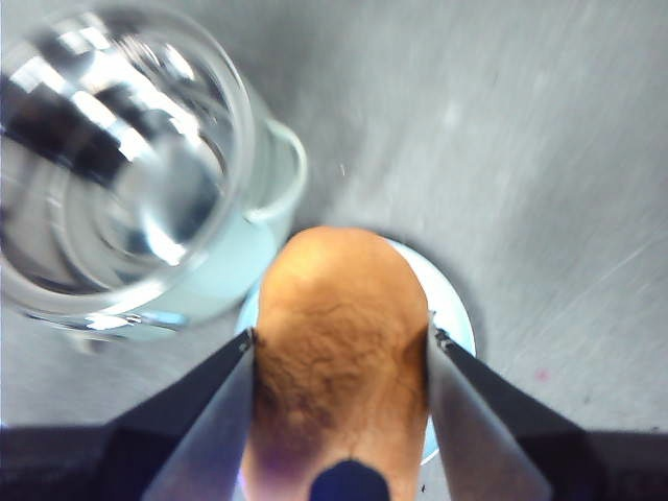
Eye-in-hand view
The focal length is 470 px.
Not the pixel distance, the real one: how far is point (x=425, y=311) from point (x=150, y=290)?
approx 234 millimetres
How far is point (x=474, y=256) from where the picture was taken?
Approximately 415 millimetres.
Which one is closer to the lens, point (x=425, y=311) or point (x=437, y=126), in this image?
The closer one is point (x=425, y=311).
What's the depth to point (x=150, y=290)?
308 millimetres.
